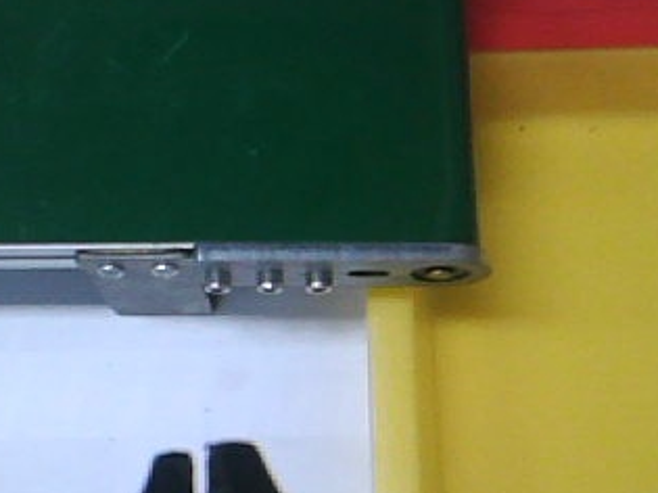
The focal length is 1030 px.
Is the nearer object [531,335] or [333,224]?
[333,224]

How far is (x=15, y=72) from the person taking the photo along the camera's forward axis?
299mm

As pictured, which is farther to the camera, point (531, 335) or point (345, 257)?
point (531, 335)

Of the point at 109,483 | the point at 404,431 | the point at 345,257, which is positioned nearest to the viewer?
the point at 345,257

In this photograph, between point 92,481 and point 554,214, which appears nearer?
point 92,481

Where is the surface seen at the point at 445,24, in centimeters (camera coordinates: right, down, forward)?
(3.3, -6.4, 30.5)

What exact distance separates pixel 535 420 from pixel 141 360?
128mm

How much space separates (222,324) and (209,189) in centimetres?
7.1

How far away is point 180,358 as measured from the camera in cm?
34.2

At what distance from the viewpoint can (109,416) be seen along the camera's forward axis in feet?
1.100

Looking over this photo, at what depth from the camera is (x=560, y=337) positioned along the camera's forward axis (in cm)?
34.4

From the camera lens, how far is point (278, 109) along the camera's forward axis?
0.296 metres

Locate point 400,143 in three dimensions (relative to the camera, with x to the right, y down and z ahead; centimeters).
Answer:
(2.0, -2.9, 29.4)

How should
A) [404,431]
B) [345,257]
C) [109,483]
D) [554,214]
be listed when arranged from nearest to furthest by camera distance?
[345,257] → [404,431] → [109,483] → [554,214]

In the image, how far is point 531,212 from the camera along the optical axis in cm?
35.8

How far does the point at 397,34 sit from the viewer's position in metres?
0.304

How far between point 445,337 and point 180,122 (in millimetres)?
114

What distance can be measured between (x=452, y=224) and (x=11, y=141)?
0.420 ft

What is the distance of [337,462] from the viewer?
0.330 metres

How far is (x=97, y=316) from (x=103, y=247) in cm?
6.9

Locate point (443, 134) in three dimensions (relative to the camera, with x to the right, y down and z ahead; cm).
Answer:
(3.2, -3.1, 29.4)

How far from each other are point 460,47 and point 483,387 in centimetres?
10.8

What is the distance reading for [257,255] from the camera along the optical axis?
282mm
